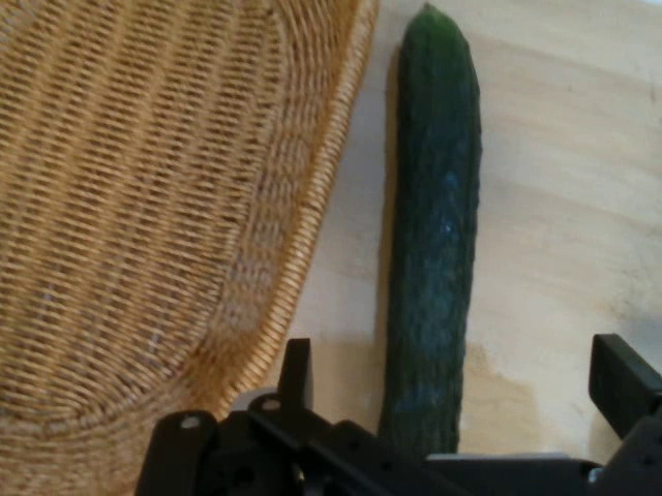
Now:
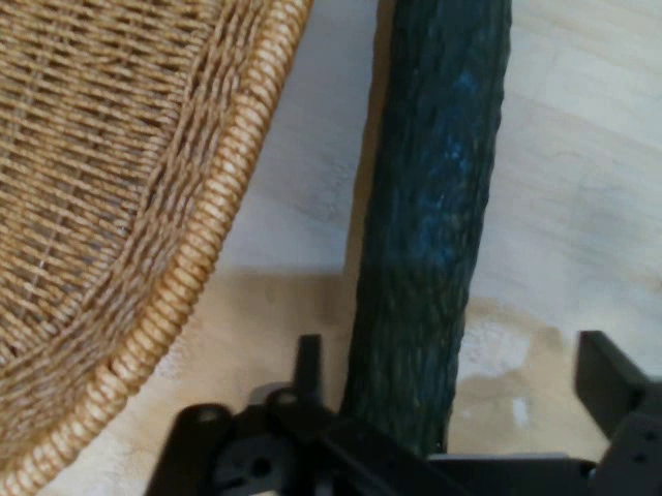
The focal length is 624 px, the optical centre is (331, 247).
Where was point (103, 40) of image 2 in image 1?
[192, 164]
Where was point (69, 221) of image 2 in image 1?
[177, 294]
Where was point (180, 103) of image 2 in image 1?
[249, 204]
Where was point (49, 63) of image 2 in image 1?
[153, 182]
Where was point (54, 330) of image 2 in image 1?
[170, 372]
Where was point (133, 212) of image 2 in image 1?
[221, 284]
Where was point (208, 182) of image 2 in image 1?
[285, 264]
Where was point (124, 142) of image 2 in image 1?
[211, 234]
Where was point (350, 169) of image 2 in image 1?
[374, 241]
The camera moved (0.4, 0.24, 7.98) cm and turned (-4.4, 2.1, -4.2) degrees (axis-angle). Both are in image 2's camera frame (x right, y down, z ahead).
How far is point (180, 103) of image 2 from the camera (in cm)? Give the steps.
In image 1: (249, 204)
Lens distortion: small
Without the rotation = (249, 204) rotated by (4.4, -2.1, 4.2) degrees = (230, 148)
Disparity in x = 230 − 180 = 50 px
Pixels from centre = 230 − 331 = -101 px
Depth = (focal length × move right − pixels from centre × move ahead) ÷ disparity = (624 × 0.4 − (-101) × 7.98) ÷ 50 = (249.6 − (-805.98)) ÷ 50 = 1055.58 ÷ 50 = 21.1 cm
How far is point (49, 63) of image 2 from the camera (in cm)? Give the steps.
In image 1: (153, 182)
Lens distortion: small
Without the rotation = (153, 182) rotated by (4.4, -2.1, 4.2) degrees = (133, 118)
Disparity in x = 133 − 49 = 84 px
Pixels from centre = 133 − 331 = -198 px
Depth = (focal length × move right − pixels from centre × move ahead) ÷ disparity = (624 × 0.4 − (-198) × 7.98) ÷ 84 = (249.6 − (-1580.04)) ÷ 84 = 1829.64 ÷ 84 = 21.8 cm
